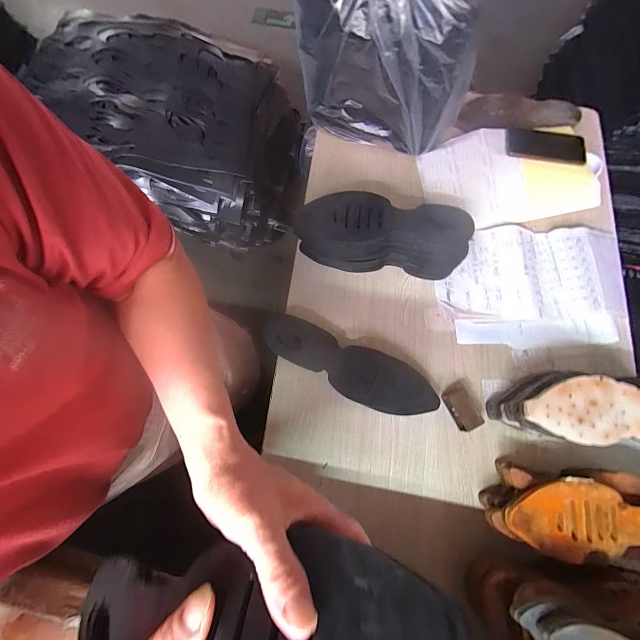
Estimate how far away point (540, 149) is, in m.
0.675
